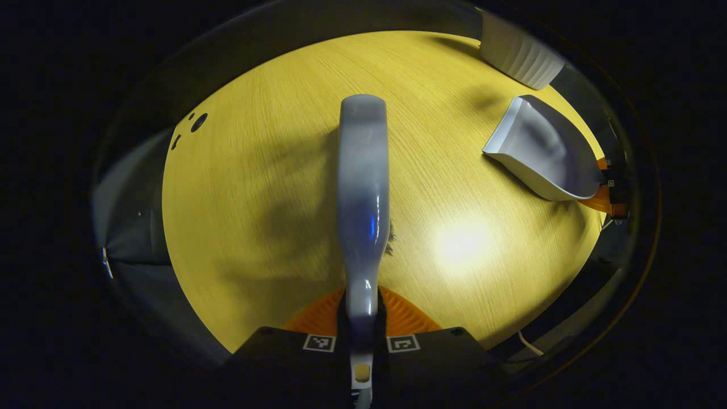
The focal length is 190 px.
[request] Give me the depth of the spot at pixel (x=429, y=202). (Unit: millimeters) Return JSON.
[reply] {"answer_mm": 148}
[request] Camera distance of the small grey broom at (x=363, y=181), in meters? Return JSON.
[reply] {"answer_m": 0.101}
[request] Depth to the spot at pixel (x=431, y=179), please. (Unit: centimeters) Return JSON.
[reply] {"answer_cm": 15.0}
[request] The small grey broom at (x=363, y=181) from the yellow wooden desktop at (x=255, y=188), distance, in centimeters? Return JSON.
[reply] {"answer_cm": 12.0}
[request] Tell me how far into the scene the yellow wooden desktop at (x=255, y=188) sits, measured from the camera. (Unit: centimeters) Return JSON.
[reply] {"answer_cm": 15.6}
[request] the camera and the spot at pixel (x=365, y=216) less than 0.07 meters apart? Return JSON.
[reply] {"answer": false}
